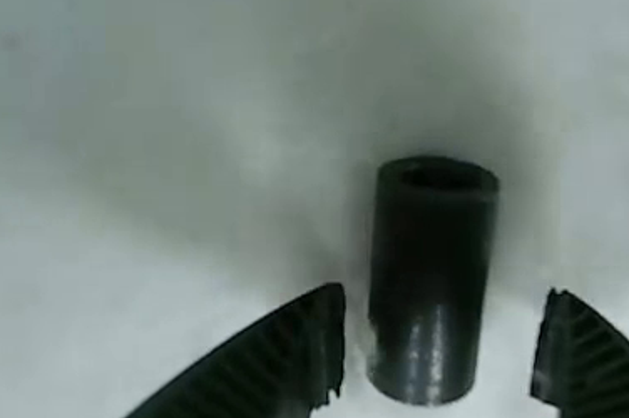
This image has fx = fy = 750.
The span of the short black sleeve located at (429, 280) from edge to edge is 0.017 m.
The real-world length of the short black sleeve located at (429, 280) comes to approximately 0.038 m.
By my estimate, the short black sleeve located at (429, 280) is 0.108 m from the camera.
